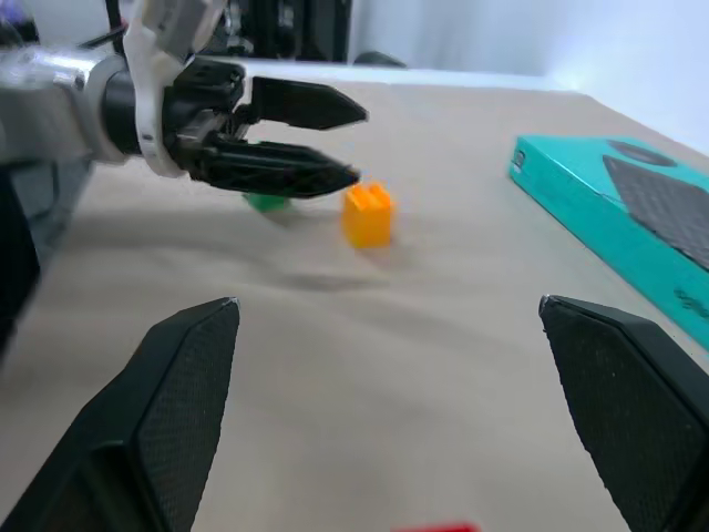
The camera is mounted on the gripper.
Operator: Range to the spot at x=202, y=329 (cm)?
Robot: about 7.8 cm
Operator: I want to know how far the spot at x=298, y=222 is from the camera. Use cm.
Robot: about 35.3 cm
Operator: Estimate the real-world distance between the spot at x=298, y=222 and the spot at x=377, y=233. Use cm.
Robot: about 6.6 cm
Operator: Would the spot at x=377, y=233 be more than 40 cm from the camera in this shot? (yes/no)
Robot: no
